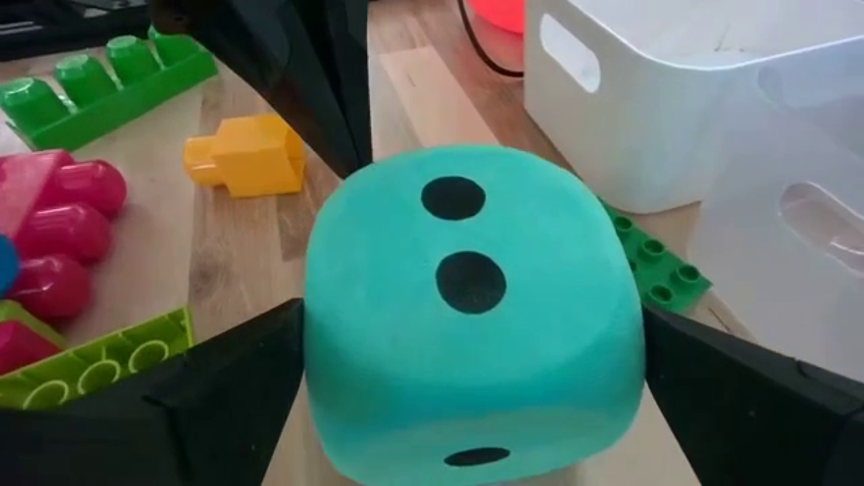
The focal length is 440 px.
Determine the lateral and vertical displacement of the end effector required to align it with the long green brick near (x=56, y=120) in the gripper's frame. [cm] 23.8 cm to the left, 3.3 cm up.
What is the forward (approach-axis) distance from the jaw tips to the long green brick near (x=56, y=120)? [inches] 6.9 in.
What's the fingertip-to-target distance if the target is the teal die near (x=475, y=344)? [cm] 1.5 cm.
